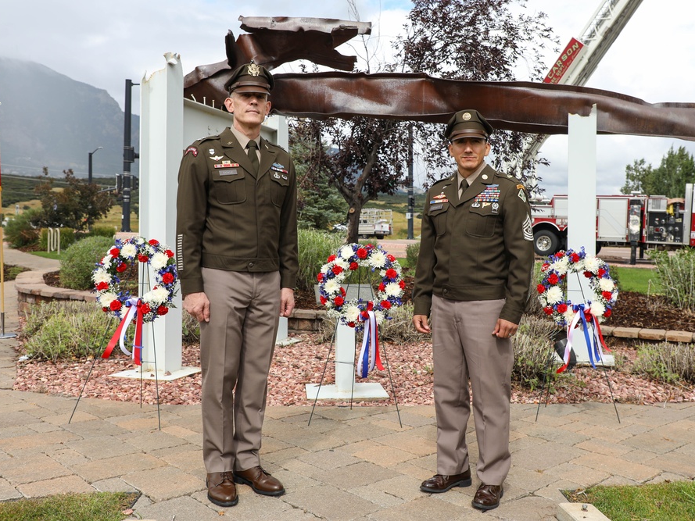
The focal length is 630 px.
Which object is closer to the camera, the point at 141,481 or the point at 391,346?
the point at 141,481

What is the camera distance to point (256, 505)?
9.41 ft

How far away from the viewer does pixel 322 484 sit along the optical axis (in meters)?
3.13

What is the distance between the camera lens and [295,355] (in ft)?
20.3

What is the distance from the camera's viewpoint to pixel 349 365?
4891mm

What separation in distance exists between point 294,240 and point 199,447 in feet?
4.54

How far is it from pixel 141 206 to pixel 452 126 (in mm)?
3162

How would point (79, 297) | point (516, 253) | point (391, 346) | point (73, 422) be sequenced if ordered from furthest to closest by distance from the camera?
point (79, 297) → point (391, 346) → point (73, 422) → point (516, 253)

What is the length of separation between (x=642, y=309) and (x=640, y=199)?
550 inches

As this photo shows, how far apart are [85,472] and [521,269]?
240 centimetres

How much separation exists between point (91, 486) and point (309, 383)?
2371mm

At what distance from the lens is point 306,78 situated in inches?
183

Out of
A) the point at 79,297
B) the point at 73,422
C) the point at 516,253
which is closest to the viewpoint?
the point at 516,253

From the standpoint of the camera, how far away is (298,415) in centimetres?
440

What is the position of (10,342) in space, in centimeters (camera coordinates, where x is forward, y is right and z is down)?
(709, -382, 93)

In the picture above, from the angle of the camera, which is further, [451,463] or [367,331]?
[367,331]

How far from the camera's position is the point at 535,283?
27.1ft

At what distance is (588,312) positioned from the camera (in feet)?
14.9

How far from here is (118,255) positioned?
4.62m

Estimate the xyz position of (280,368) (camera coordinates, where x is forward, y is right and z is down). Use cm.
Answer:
(569, -61, 98)

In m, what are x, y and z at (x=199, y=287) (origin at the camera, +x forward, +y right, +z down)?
(2.91, -0.69, 0.12)

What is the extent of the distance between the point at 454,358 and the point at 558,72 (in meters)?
23.3

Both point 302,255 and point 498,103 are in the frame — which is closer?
point 498,103
